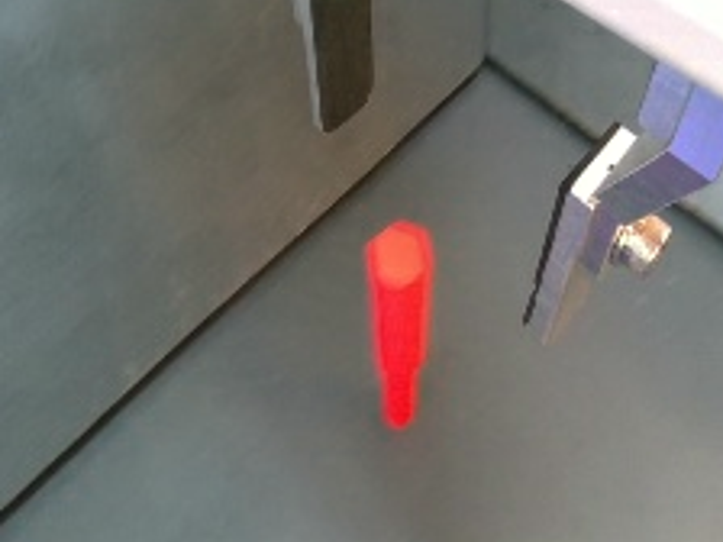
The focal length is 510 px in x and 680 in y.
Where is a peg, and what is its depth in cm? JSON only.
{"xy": [395, 317], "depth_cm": 19.3}
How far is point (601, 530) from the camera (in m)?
0.240
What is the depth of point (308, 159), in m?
0.310
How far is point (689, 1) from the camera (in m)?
0.062
